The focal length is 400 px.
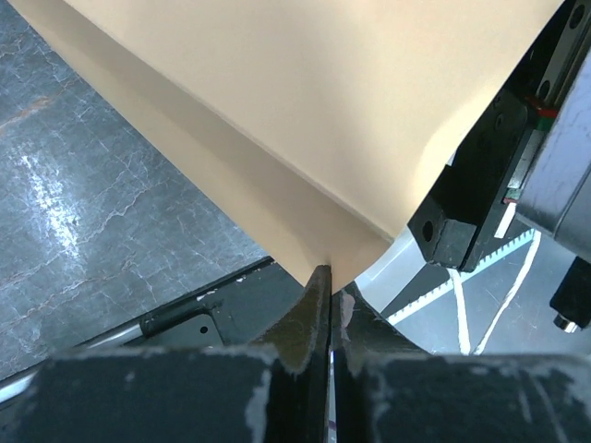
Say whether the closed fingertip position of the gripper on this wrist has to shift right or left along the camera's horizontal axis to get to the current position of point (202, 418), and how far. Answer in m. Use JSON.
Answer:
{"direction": "left", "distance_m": 0.021}

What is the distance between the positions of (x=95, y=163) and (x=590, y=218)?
30.2cm

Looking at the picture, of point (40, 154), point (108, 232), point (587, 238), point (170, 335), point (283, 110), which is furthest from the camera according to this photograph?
point (170, 335)

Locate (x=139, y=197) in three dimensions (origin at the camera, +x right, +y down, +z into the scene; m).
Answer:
(-0.115, -0.018, 0.311)

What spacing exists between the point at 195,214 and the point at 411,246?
0.738 feet

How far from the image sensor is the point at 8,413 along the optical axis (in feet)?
0.970

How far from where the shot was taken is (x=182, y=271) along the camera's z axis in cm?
33.3

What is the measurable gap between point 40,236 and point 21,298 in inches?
1.77

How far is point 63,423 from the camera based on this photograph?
1.24 inches

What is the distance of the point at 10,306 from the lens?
0.958ft

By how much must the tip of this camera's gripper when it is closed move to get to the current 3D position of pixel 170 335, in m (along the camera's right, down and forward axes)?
(-0.113, 0.073, 0.183)

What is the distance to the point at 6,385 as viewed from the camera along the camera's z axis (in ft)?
0.975

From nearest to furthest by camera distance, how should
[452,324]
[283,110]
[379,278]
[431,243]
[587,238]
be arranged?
1. [587,238]
2. [283,110]
3. [431,243]
4. [379,278]
5. [452,324]

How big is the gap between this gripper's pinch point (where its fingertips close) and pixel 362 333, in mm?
66

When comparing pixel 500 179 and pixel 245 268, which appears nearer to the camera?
pixel 500 179

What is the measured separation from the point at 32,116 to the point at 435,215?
269 mm

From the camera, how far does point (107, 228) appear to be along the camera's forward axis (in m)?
0.306

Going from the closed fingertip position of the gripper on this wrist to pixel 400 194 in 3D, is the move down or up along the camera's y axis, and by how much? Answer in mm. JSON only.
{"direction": "up", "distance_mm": 27}

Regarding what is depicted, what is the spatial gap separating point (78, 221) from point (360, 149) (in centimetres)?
25.5

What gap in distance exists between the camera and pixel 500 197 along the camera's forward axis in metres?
0.124

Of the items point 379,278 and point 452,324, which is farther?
point 452,324

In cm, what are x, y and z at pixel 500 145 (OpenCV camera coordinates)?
(6.8, -2.5, 12.6)

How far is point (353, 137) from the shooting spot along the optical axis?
0.362ft

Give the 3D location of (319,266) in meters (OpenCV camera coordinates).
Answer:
(0.009, 0.015, 0.137)

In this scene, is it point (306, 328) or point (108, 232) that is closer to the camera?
point (306, 328)

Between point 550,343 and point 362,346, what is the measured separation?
0.635 metres

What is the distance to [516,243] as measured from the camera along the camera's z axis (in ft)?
1.605
